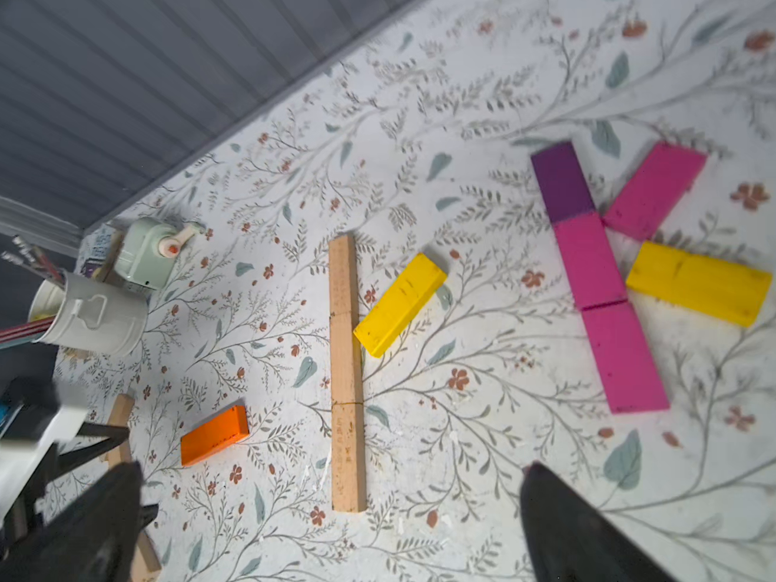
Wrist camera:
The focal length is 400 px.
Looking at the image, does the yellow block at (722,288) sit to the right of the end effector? yes
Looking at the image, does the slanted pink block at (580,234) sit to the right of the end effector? yes
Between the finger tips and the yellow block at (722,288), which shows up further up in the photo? the yellow block at (722,288)
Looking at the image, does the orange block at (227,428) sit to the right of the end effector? no
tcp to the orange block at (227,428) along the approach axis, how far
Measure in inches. 9.1 inches
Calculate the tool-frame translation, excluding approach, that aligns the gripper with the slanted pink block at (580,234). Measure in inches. 6.8 inches to the right, 0.8 inches down
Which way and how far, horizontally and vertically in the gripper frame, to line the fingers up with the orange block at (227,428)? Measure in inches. 4.4 inches to the left, 9.4 inches down
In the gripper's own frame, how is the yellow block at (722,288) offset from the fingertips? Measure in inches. 8.7 inches to the right, 1.1 inches down, 5.4 inches forward
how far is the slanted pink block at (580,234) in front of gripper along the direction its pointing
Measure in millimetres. 195 millimetres
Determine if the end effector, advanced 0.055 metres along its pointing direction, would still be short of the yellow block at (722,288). yes
